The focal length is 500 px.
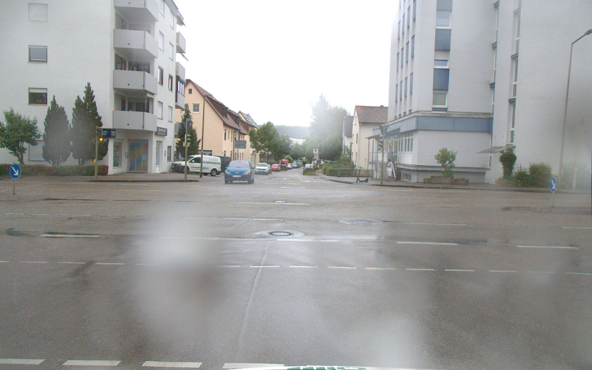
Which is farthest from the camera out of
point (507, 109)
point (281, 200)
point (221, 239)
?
point (507, 109)

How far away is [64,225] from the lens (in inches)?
553

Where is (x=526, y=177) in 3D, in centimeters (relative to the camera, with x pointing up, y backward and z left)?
(25, -3028, -1375)

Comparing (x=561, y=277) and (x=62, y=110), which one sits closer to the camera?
(x=561, y=277)

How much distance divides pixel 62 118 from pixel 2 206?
12708 millimetres

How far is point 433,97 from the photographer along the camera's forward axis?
37.2m

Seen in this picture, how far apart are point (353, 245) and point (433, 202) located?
455 inches

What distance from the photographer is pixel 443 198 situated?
23.4 meters

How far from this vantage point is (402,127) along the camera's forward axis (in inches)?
1680

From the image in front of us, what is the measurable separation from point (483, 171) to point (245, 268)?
106ft

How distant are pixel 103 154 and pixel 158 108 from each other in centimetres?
856

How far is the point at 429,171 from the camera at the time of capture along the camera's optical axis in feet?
123

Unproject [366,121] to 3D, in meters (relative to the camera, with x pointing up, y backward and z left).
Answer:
(8.59, -73.78, -9.69)

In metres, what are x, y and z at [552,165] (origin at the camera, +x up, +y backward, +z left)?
(1.03, -32.01, -16.18)

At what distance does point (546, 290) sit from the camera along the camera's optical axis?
7.32 m

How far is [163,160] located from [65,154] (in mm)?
12077

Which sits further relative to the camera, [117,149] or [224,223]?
[117,149]

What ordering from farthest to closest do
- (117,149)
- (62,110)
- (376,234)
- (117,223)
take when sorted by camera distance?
(117,149)
(62,110)
(117,223)
(376,234)

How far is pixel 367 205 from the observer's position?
19.9 metres

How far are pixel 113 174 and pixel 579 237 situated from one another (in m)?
30.9

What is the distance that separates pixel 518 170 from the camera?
105ft

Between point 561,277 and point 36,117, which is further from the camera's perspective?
point 36,117

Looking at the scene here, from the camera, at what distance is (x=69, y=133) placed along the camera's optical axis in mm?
32176
